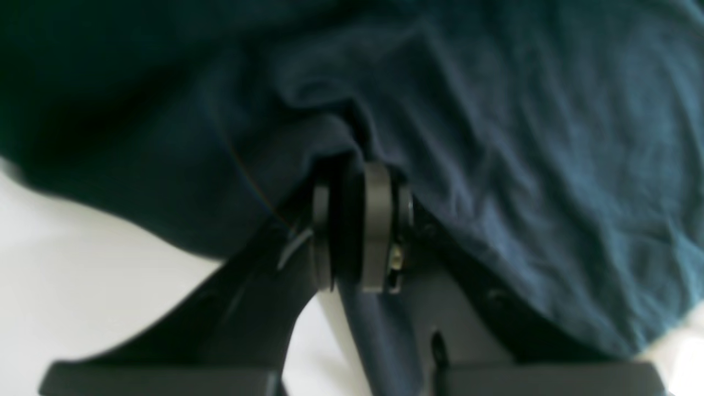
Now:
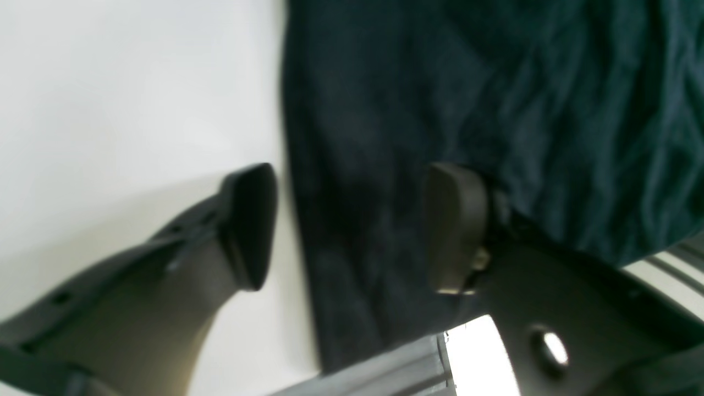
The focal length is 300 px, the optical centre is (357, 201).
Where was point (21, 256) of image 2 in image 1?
out of view
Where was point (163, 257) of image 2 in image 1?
on the gripper
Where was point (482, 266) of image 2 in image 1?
on the gripper
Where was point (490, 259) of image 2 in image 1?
on the gripper
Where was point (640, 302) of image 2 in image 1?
on the gripper
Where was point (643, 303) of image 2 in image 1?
on the gripper
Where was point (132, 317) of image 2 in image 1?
on the gripper
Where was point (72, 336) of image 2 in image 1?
on the gripper
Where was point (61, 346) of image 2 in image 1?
on the gripper
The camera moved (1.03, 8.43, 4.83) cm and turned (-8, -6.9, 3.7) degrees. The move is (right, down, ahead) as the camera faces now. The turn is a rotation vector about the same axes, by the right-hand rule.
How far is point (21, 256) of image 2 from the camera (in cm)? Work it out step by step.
Same point in image 1: out of view, so can't triangulate
Depth by eye ≈ 10.2 cm
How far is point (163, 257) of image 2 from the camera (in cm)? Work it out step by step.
Same point in image 1: it moves with the camera, so can't triangulate
Depth by eye ≈ 6.4 cm
